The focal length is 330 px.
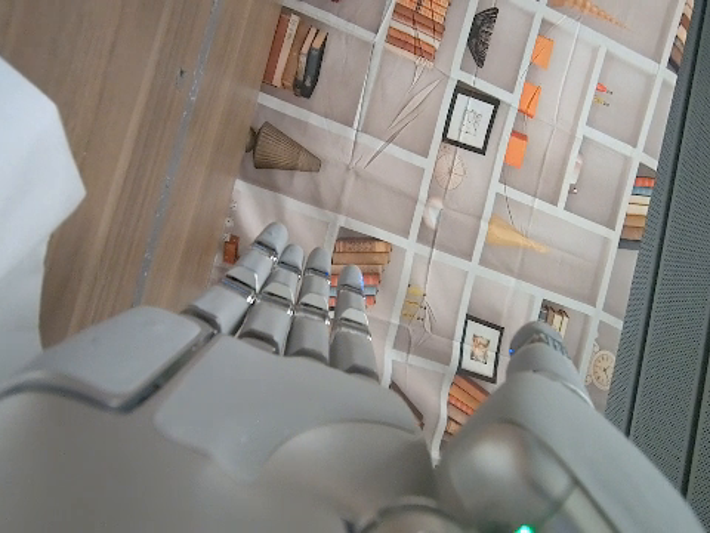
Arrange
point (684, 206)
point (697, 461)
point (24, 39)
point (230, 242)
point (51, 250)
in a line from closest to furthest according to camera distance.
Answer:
point (24, 39) → point (51, 250) → point (230, 242) → point (697, 461) → point (684, 206)

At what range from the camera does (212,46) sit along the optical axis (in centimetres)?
32.5

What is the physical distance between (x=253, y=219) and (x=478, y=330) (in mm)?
482

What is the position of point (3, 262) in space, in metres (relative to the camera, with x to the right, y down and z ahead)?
(-0.118, -0.001, 0.104)

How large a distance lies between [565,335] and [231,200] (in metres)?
0.722

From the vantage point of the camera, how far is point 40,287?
0.529 feet

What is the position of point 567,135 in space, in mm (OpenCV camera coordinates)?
(436, -249, 715)

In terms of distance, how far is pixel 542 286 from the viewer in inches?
27.82

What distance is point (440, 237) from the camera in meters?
0.653

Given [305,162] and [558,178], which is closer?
[305,162]

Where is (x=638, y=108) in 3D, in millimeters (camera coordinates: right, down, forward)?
(604, -311, 751)

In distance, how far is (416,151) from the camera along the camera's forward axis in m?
0.643

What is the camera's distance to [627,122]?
0.746 meters

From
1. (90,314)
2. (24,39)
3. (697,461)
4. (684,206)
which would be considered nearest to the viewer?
(24,39)

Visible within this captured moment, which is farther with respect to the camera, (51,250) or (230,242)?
(230,242)

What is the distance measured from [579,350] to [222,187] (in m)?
0.771

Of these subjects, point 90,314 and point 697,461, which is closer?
point 90,314

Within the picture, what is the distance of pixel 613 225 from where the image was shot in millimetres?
743

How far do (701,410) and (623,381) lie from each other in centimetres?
25.5

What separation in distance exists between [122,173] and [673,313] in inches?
67.65

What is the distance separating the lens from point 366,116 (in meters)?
0.621

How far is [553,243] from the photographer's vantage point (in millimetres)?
711

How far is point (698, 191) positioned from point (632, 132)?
0.884m
